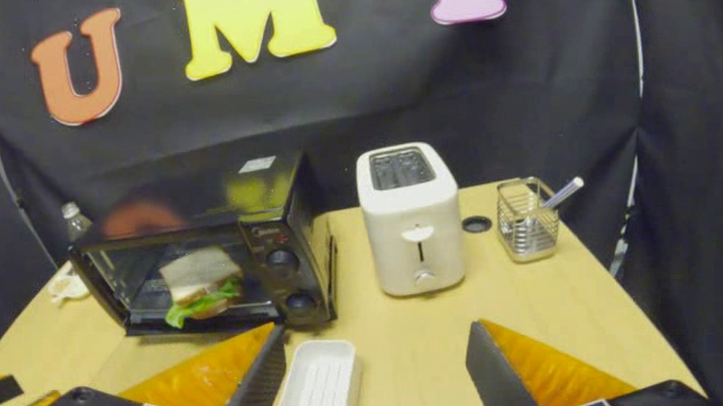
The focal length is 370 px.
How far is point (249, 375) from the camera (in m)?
0.102
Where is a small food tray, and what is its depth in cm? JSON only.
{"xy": [317, 400], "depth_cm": 33.9}
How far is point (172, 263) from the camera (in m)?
0.489
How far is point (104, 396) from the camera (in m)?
0.067
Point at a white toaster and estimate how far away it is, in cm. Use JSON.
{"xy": [405, 181], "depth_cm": 47.0}
